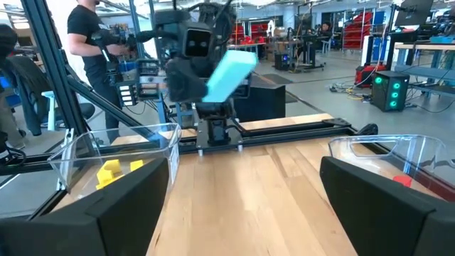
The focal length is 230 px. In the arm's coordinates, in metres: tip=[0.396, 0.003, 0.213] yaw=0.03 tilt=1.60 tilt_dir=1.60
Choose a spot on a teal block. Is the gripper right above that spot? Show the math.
Teal block: pixel (237, 64)
Going straight down, the gripper lands: below the image
Offset right in the image ≈ 0.005 m
Offset up in the image ≈ 0.183 m
Image right, in the arm's axes = (cos(yaw), sin(yaw)) = (cos(0.03), sin(0.03)) = (1.000, 0.030)
Image up, in the arm's axes = (-sin(yaw), cos(yaw)) = (-0.030, 1.000)
Move = offset right × image right + offset up × image up = 0.005 × (1.000, 0.030) + 0.183 × (-0.030, 1.000) = (0.000, 0.183) m
Target = tip + move = (0.396, 0.003) + (0.000, 0.183) = (0.396, 0.186) m
Length of the move = √(0.000² + 0.183²) = 0.183 m
Lined up (within 0.02 m)? 0.183 ≥ 0.02, so no
